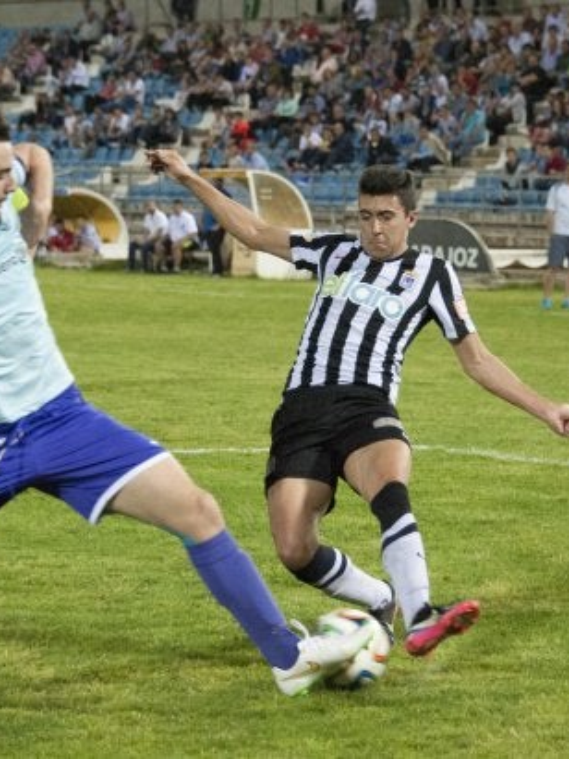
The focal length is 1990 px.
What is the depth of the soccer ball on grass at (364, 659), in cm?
711.7
